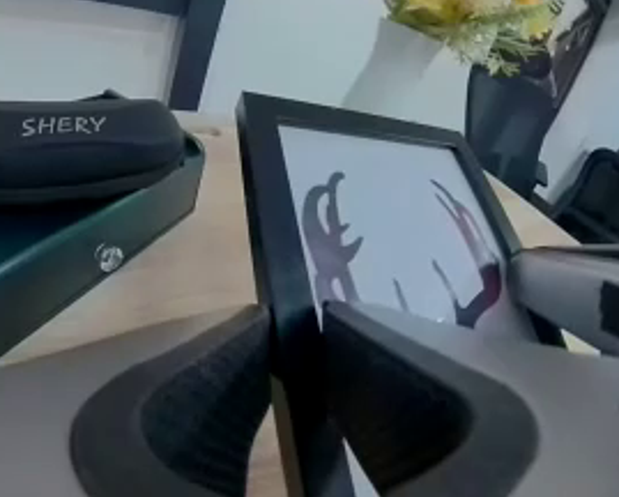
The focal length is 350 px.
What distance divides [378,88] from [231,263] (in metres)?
0.233

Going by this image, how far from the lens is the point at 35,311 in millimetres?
192

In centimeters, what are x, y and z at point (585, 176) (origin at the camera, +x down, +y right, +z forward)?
(-20.8, 103.7, 110.1)

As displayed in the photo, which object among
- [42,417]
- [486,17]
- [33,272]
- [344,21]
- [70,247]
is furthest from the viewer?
[344,21]

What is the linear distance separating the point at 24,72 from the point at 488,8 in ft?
2.799

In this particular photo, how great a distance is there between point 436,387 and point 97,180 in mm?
202

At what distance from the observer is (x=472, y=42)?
286mm

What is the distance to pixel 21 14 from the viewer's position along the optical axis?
451 millimetres

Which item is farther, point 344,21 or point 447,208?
point 344,21

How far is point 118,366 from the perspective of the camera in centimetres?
7.9

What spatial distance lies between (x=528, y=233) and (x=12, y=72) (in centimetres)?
109.1

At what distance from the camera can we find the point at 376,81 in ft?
1.101

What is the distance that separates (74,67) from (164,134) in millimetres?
642

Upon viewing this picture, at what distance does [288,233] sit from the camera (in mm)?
133

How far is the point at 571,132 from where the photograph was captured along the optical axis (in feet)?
7.231

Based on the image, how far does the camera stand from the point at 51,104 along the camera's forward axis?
16.3cm

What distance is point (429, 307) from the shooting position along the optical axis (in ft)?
0.496

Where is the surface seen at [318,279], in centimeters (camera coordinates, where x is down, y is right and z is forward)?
(1.2, 0.4, 13.7)

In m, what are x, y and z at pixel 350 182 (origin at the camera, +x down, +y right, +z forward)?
(-0.028, 0.018, 0.151)

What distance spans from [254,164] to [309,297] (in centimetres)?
5.6

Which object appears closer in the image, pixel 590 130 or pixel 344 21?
pixel 344 21

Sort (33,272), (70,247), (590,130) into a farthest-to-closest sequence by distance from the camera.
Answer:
(590,130) > (70,247) > (33,272)
